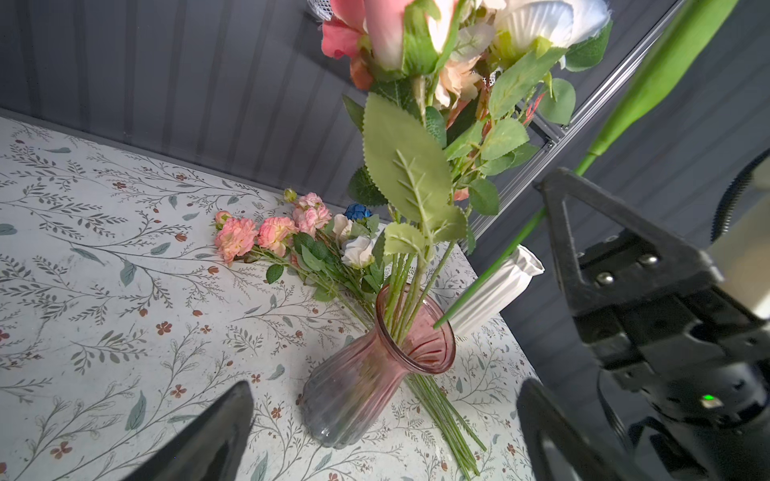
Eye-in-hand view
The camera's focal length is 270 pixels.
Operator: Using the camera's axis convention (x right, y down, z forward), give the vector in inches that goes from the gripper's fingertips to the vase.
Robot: (-1.4, 3.9, 8.0)
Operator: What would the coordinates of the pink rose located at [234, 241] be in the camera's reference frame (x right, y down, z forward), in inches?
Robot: (-9.3, 0.0, 16.6)
